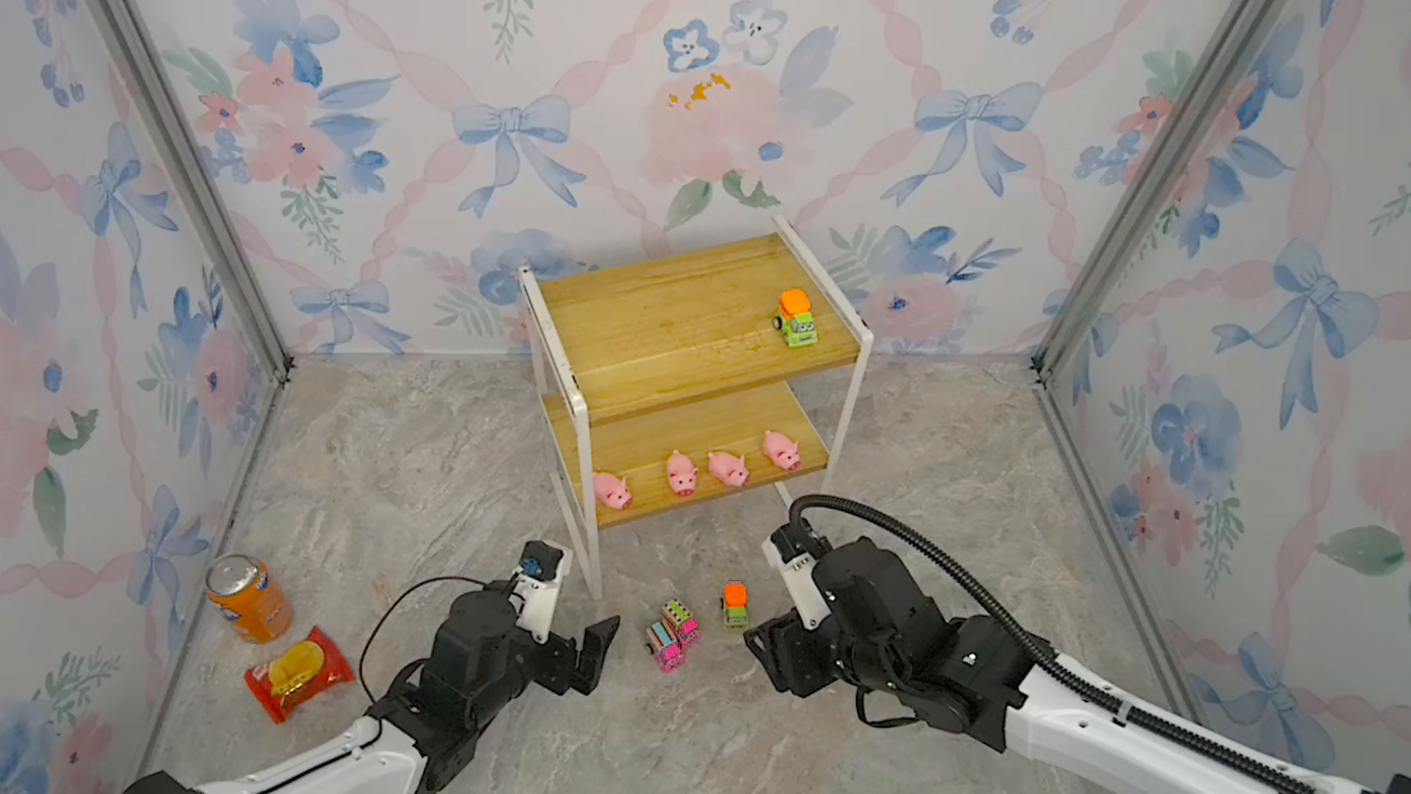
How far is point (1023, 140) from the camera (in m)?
0.982
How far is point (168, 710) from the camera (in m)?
0.941
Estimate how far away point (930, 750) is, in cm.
86.7
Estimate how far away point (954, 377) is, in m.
1.209
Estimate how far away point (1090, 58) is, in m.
0.906
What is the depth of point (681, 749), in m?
0.867
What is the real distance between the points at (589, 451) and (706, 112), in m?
0.476
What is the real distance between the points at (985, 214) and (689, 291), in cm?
49.0
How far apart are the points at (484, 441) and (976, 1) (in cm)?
78.6
